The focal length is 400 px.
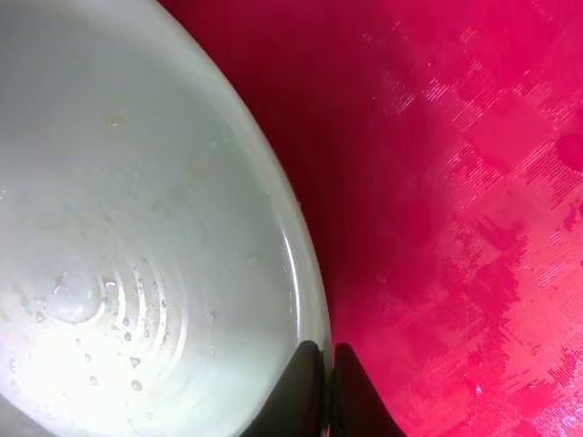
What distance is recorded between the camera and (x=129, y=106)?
0.349 ft

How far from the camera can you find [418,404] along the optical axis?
10.6cm

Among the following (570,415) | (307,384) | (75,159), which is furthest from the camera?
(75,159)

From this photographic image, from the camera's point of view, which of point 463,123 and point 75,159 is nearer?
point 463,123

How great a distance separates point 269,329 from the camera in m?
0.113

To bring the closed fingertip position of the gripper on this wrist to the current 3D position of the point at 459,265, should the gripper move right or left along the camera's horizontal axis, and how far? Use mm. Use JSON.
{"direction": "right", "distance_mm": 33}

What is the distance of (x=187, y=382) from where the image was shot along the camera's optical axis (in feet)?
0.418

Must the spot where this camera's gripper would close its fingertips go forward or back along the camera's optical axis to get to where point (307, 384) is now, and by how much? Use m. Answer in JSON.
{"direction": "back", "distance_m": 0.023}

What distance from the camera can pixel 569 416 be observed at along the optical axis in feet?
0.304

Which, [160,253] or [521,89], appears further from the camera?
[160,253]

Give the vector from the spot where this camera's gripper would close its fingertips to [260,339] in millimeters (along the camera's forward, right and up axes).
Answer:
(20, -17, 0)

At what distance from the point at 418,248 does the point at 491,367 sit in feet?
0.120

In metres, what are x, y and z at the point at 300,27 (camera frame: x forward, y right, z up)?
(0.089, 0.002, 0.043)

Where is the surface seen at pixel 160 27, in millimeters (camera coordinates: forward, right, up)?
(99, -32, 47)

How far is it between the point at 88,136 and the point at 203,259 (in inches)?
1.83

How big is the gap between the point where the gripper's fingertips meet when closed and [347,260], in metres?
0.026

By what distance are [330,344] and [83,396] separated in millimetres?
92

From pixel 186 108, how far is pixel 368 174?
0.049 m

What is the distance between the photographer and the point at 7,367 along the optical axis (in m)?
0.150

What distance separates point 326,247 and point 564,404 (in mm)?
71

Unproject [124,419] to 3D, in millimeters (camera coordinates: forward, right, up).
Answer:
(138, -56, -68)

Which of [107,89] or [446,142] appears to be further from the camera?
[107,89]

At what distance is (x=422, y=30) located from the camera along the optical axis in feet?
0.263

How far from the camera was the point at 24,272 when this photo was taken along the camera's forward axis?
0.447 feet

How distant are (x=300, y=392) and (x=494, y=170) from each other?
0.061m

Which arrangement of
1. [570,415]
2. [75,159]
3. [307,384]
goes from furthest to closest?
[75,159] > [570,415] > [307,384]

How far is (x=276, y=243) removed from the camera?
0.105m
